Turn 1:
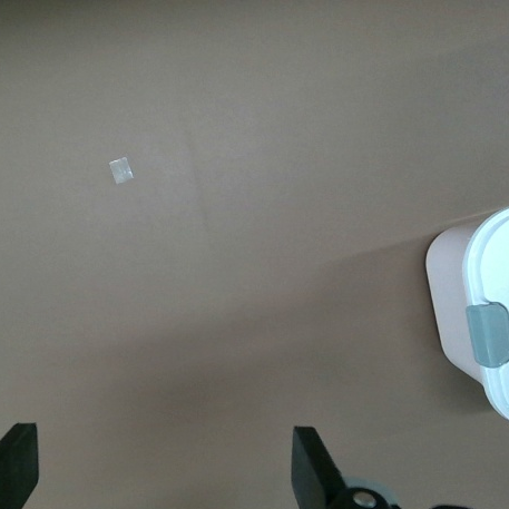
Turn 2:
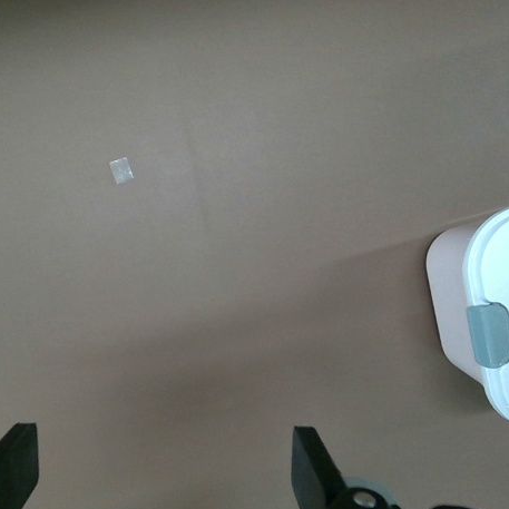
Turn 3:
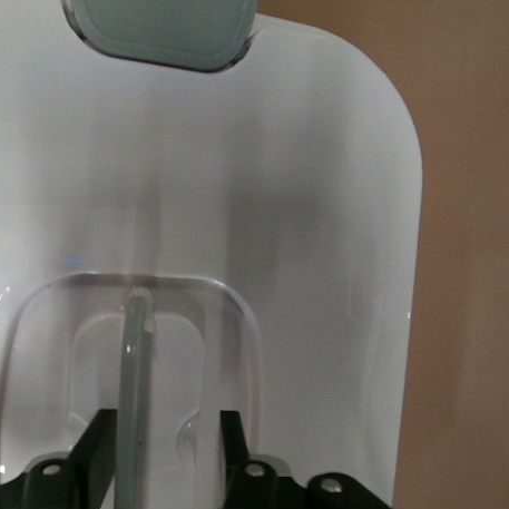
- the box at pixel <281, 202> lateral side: right
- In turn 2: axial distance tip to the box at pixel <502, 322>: 10.5 inches
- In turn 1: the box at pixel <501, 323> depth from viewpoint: 16.9 inches
